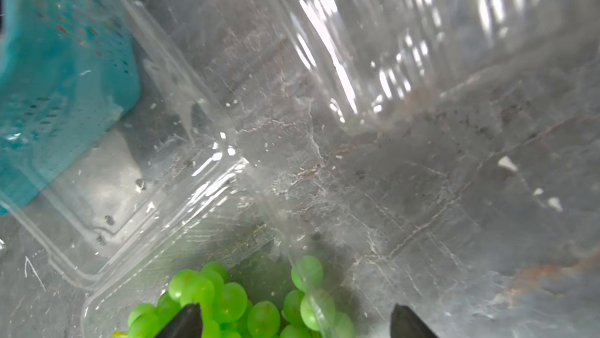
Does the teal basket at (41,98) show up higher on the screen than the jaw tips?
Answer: yes
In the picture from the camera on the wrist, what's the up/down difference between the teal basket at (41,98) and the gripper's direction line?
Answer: up by 4.7 cm
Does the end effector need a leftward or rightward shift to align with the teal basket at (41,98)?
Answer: left
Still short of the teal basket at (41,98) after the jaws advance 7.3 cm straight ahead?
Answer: yes
